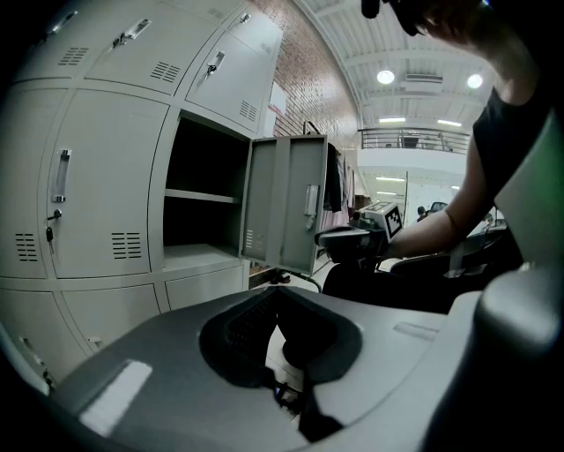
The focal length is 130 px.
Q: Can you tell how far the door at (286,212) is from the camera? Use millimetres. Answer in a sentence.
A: The range from the camera to the door at (286,212) is 415 millimetres.
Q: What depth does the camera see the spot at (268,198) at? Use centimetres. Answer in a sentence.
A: Measured from the camera, the spot at (268,198) is 42.8 centimetres away.
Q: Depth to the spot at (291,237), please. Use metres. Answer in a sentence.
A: The camera sees the spot at (291,237) at a depth of 0.415 metres.
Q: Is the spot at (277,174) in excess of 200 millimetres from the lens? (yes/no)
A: Yes
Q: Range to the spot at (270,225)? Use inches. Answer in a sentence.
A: The estimated depth of the spot at (270,225) from the camera is 17.0 inches.
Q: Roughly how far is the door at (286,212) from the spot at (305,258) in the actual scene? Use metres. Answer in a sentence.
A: The estimated distance from the spot at (305,258) to the door at (286,212) is 0.154 metres.
